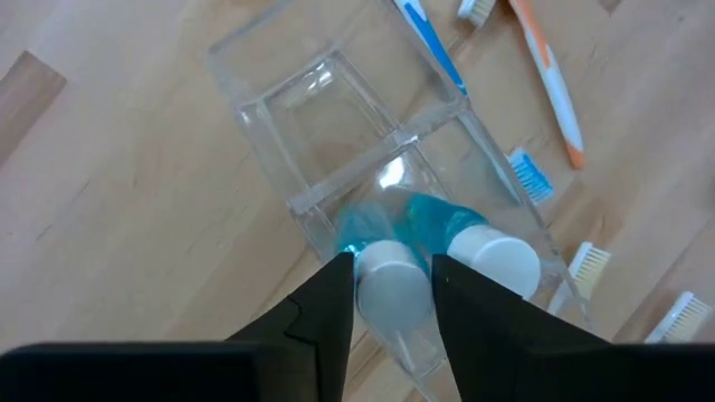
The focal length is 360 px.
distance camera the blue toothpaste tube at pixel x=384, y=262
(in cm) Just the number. 9.6
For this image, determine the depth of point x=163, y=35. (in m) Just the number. 0.175
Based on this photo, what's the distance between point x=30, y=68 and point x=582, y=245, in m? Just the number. 0.298
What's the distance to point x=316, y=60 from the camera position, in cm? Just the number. 18.4
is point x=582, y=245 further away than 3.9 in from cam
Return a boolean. True
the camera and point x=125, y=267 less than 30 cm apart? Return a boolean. True
